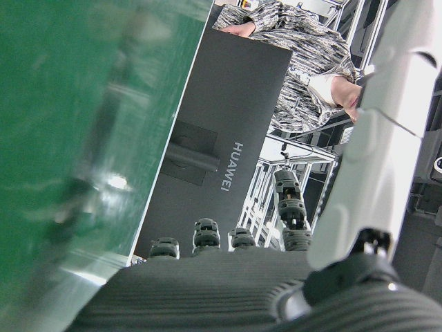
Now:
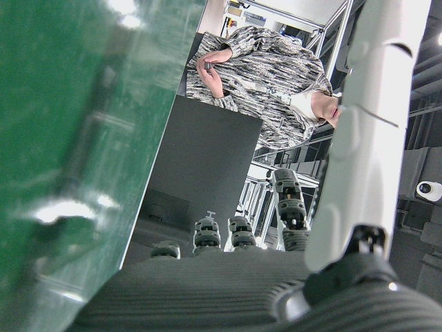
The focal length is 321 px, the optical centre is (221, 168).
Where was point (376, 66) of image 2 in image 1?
moved
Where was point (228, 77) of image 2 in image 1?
hidden
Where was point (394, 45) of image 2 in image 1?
moved
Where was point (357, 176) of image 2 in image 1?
moved
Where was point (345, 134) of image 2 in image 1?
moved
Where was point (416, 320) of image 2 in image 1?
on the gripper
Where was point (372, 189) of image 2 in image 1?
moved
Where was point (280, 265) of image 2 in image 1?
on the gripper
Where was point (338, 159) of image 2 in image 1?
moved
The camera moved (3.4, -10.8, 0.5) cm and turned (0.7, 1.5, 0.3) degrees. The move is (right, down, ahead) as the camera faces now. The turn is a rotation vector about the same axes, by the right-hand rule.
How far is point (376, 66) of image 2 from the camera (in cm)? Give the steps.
Match in image 1: it moved, so can't triangulate
Depth by eye: about 7.6 cm
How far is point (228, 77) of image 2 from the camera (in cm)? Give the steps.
Match in image 1: hidden, so can't triangulate
Depth by eye: about 126.5 cm
